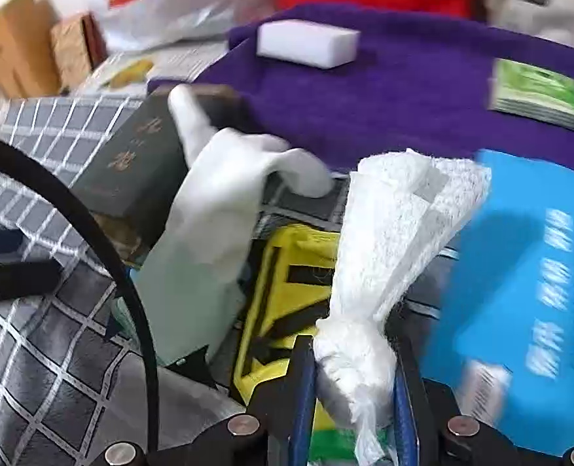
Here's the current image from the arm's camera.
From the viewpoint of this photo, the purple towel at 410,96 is 306 mm away.
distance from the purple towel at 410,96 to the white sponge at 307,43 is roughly 106 mm
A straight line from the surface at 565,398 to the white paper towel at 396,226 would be 84 mm long.
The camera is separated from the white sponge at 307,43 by 334 mm.
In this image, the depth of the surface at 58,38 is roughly 770 mm.
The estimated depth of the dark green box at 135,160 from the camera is 230 mm.
